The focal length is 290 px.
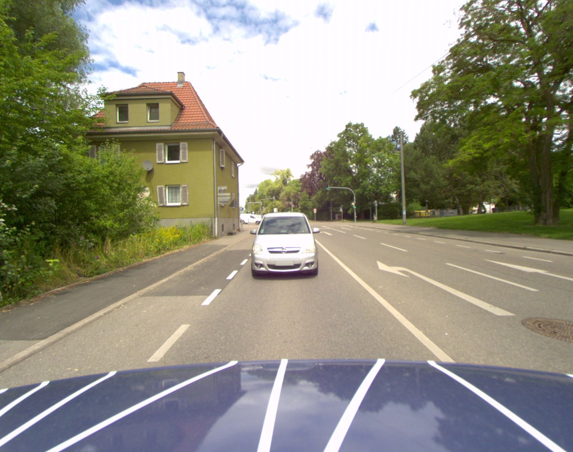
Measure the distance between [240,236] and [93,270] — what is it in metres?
14.1

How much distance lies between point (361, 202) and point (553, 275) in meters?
52.3

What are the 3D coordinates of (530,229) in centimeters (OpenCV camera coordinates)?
(1408, 21, 1664)

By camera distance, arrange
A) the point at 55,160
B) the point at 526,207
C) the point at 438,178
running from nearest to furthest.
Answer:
the point at 55,160, the point at 526,207, the point at 438,178

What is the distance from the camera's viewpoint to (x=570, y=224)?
1812 centimetres

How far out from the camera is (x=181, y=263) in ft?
33.1

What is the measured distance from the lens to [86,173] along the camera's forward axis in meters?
8.06

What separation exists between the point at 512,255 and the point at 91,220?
14459mm

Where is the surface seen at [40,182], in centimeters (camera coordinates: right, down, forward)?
(-473, -84, 545)

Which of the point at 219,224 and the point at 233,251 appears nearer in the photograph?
the point at 233,251

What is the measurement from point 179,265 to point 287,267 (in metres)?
4.41

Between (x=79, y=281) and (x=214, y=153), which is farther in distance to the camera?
(x=214, y=153)

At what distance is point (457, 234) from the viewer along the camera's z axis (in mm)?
18739

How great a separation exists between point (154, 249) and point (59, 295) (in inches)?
182

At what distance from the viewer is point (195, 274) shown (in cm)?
836

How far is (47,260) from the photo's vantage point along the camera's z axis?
6884mm

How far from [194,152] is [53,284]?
13.3m

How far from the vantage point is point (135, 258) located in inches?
384

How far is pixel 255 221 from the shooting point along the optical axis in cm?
4961

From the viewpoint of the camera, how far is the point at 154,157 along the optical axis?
18.2 m

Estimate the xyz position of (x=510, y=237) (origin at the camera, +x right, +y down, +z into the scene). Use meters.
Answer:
(12.14, 0.59, 15.61)

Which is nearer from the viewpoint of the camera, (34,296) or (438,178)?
(34,296)

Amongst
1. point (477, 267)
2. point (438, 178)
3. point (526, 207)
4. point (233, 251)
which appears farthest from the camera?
point (438, 178)
